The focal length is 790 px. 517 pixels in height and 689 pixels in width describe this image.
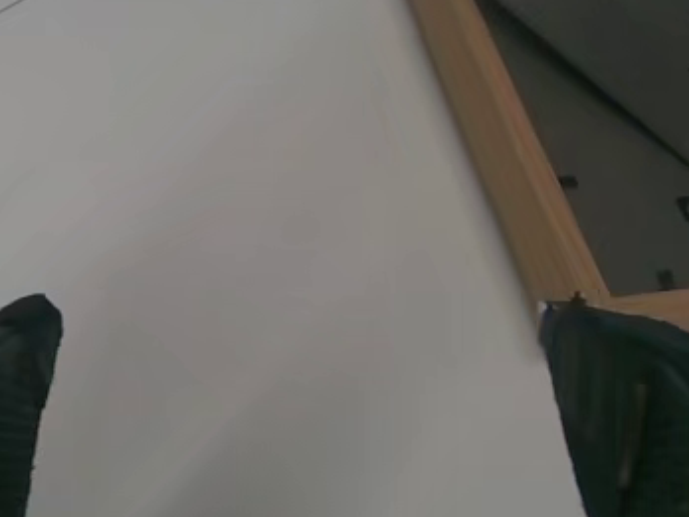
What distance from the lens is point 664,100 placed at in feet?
0.861

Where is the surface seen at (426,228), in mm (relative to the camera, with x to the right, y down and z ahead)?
(25, -9, 250)

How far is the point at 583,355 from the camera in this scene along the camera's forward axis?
0.095 m

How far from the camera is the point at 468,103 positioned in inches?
10.28

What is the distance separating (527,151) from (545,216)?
22 mm

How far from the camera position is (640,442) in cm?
8.1

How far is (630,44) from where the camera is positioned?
273 mm

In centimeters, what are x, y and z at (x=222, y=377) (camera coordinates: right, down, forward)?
(-3.3, 3.2, 20.7)

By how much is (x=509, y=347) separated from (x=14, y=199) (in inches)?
5.95

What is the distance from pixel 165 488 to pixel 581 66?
0.180m

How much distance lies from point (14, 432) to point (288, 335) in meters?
0.140

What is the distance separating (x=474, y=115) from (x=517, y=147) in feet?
0.083

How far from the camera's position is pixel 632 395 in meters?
0.083

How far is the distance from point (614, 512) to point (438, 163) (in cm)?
18.8

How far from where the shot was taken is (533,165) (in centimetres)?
23.7

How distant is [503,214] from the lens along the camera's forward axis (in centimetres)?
24.9

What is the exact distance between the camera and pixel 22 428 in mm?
84

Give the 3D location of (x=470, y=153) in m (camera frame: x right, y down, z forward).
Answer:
(0.041, -0.035, 0.270)
